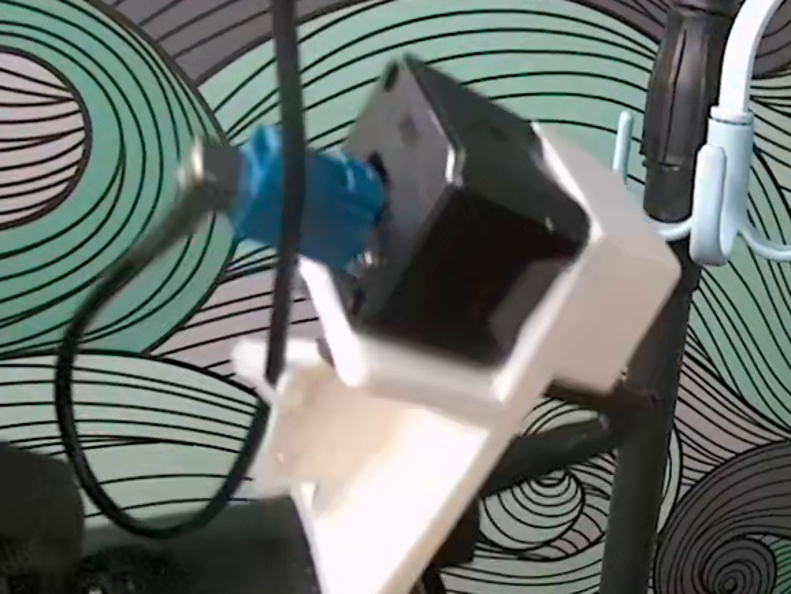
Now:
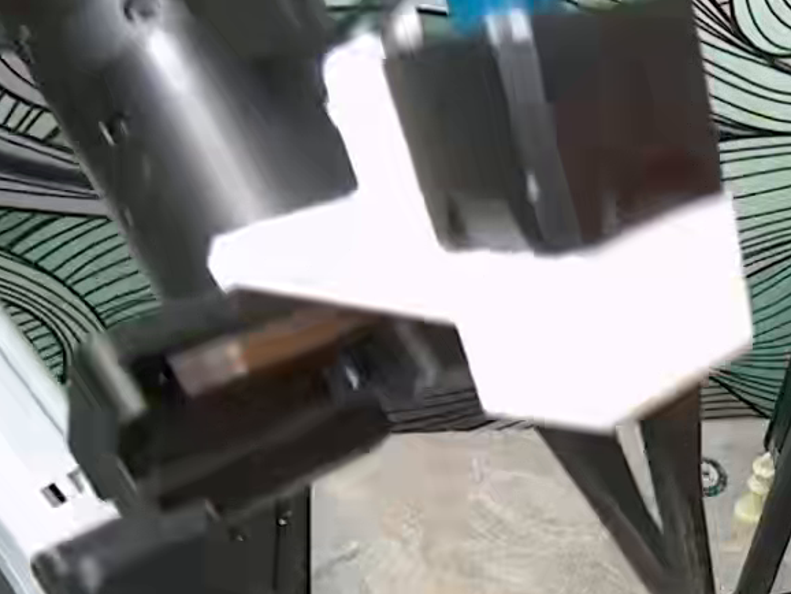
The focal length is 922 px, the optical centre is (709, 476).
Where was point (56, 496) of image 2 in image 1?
out of view
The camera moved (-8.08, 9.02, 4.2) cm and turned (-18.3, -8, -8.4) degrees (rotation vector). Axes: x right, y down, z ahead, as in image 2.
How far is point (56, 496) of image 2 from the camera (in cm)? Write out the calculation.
In image 1: out of view, so can't triangulate
Depth ~ 36.5 cm
